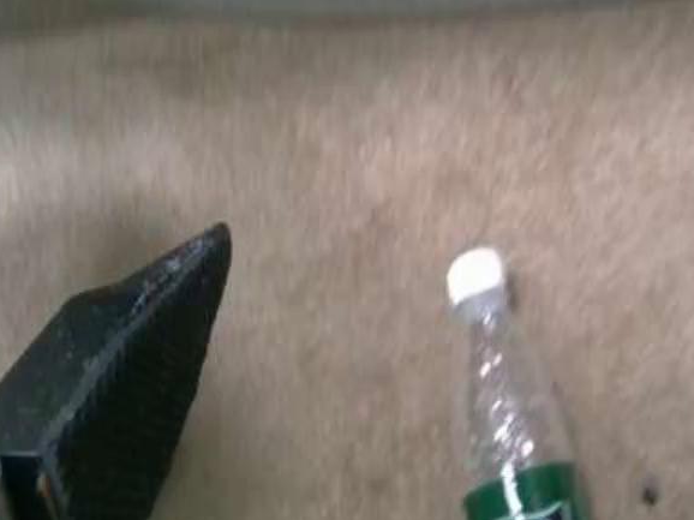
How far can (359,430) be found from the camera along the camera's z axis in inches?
13.07

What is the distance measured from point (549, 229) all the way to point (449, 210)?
57 mm

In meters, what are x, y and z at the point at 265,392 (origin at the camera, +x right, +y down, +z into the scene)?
(-0.045, 0.057, 0.355)

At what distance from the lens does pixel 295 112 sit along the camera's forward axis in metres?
0.378

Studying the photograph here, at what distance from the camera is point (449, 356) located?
1.054 feet

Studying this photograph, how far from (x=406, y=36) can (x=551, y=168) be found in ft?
0.368

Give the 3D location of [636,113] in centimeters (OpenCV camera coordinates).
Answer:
(16.5, -6.3, 30.8)

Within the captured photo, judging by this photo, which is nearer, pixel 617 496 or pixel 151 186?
pixel 617 496

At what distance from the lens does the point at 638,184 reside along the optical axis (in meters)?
0.301

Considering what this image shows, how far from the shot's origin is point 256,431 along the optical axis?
1.157 feet

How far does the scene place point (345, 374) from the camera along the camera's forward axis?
1.121 feet

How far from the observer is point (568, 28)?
33.1 cm

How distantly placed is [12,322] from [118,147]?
11.1 centimetres

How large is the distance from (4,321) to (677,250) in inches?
16.62

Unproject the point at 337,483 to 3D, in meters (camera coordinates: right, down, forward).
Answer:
(-0.003, 0.092, 0.329)

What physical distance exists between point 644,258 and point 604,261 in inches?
0.82

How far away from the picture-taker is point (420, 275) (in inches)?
13.16

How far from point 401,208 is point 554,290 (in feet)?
0.311

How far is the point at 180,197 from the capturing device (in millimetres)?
390

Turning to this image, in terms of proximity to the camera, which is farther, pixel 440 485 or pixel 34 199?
pixel 34 199
